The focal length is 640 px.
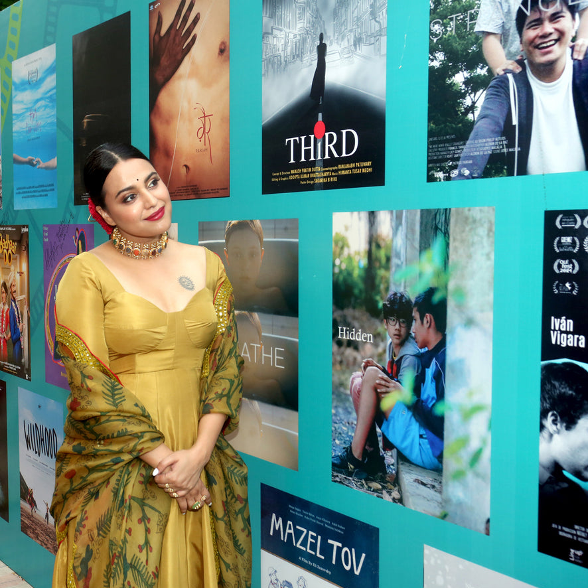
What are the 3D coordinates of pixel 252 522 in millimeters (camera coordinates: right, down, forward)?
(-136, 748, 2090)

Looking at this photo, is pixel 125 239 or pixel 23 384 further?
pixel 23 384

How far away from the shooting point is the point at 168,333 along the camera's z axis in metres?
1.62

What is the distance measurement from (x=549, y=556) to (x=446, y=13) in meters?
1.24

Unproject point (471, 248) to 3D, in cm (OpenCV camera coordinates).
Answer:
(41, -10, 147)

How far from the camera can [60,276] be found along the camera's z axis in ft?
9.21

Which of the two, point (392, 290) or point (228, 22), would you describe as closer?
point (392, 290)

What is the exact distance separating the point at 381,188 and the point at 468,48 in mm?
388

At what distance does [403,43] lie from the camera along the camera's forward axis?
1.57 m

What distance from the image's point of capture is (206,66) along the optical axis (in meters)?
2.11

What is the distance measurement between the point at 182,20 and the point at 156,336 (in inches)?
46.4

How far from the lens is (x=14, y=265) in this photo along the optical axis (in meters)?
3.17

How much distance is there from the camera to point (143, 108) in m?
2.36

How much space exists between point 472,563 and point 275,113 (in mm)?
1323

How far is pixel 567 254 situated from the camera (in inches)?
51.5

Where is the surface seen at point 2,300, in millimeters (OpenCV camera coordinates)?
(-1499, 32, 3280)

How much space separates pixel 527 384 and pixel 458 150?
551mm

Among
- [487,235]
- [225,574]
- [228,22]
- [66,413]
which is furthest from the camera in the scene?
[66,413]

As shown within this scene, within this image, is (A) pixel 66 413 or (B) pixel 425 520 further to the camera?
(A) pixel 66 413

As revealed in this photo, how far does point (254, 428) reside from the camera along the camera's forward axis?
206 centimetres

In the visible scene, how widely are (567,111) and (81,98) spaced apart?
2.02 m

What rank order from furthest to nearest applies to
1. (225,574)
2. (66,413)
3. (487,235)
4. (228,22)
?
1. (66,413)
2. (228,22)
3. (225,574)
4. (487,235)

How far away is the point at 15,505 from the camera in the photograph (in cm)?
324
